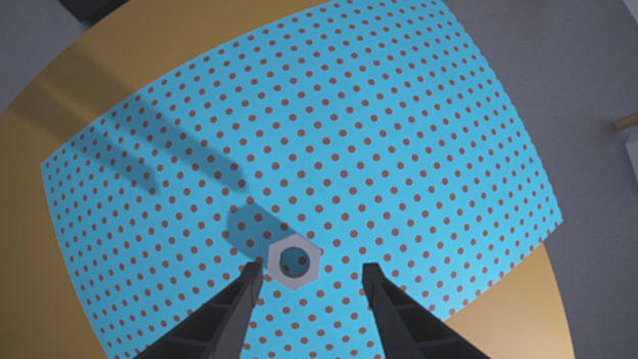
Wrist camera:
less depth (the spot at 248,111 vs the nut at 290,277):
The nut at 290,277.
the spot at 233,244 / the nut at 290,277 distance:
0.047 m.
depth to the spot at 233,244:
0.191 m.
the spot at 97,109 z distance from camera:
0.199 m.
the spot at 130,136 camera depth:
0.197 m.
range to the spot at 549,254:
1.161 m.
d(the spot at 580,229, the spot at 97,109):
1.998 m.
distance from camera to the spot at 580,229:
1.190 m.
